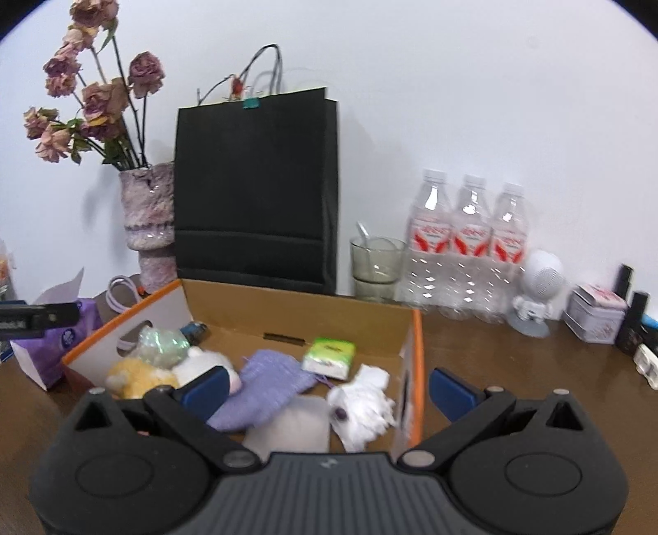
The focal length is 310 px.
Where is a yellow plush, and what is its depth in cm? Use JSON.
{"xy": [132, 377], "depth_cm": 23.4}
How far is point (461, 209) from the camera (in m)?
0.421
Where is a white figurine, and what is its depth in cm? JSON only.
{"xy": [537, 288], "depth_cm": 40.6}
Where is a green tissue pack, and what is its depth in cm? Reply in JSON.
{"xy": [329, 356], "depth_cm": 32.7}
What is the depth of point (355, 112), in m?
0.426
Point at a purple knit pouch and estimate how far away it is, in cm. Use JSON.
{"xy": [267, 383], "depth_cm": 27.9}
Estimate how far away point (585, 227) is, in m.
0.400
